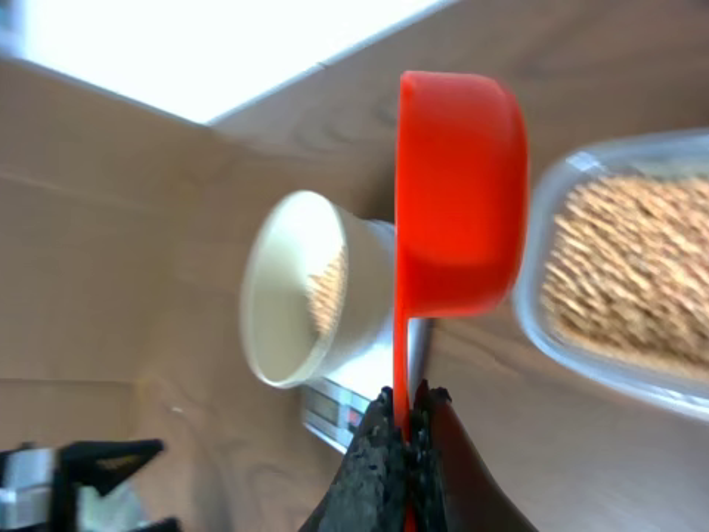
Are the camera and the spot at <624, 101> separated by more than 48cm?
no

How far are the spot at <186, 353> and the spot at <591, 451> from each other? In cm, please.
77.3

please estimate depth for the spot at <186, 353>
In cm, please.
90.8

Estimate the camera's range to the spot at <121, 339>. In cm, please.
107.1

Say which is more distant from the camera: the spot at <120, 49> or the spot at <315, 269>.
spot at <120, 49>

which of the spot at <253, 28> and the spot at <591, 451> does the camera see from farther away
spot at <253, 28>

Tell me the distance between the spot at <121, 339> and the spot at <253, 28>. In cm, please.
73.7

